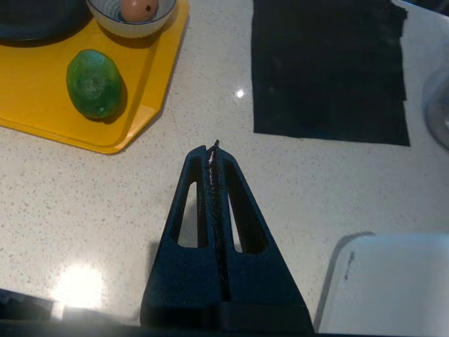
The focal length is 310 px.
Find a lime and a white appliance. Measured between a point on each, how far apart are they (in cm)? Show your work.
Lime: pixel (94, 83), depth: about 33.4 cm
White appliance: pixel (402, 286), depth: about 26.3 cm
Offset across the image: about 34.5 cm
Depth offset = 33.4 - 26.3 = 7.1 cm
Straight-line distance = sqrt(offset across the image^2 + depth offset^2) = sqrt(34.5^2 + 7.1^2) = 35.2 cm
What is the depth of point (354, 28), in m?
0.501
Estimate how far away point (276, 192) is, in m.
0.400
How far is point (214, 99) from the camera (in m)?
0.422
